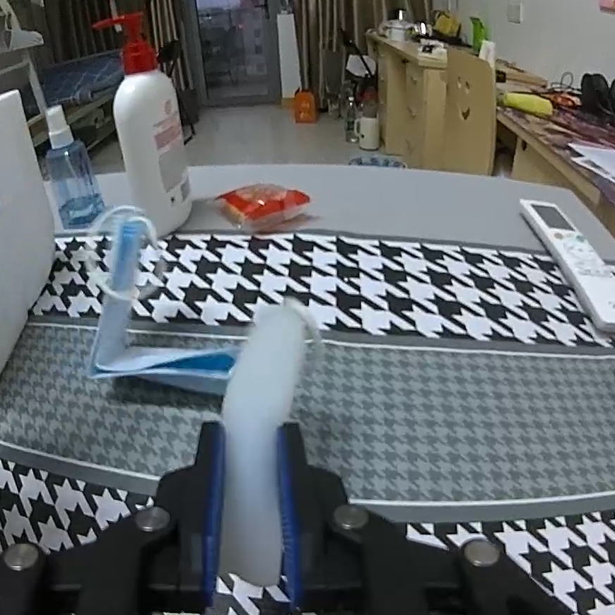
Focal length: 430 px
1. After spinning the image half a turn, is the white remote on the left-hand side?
Yes.
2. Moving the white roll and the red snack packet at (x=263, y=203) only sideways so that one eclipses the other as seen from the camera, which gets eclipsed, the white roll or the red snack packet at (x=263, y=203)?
The red snack packet.
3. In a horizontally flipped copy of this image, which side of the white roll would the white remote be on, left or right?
Left.
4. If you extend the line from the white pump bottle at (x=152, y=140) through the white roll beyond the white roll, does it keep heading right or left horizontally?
Right.
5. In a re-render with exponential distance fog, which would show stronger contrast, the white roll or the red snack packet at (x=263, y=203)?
The white roll.
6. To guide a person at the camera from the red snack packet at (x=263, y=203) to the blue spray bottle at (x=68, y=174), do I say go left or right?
Left.
